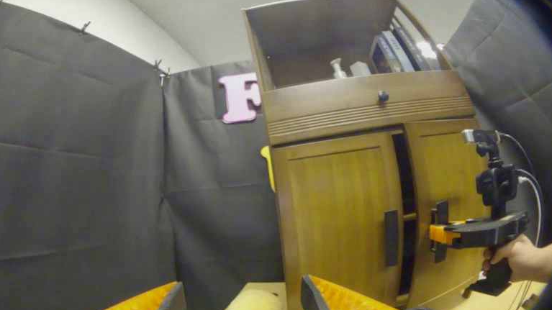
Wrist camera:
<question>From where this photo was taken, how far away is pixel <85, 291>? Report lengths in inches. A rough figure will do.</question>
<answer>roughly 22 in</answer>
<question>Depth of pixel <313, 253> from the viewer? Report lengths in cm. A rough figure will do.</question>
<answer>roughly 40 cm</answer>
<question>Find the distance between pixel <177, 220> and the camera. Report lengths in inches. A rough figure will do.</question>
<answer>roughly 46 in</answer>
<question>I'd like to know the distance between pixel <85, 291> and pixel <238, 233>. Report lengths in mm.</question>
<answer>roughly 857 mm</answer>
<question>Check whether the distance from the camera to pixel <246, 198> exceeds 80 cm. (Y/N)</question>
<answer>Y</answer>
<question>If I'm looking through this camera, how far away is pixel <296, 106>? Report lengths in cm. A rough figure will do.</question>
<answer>roughly 46 cm</answer>
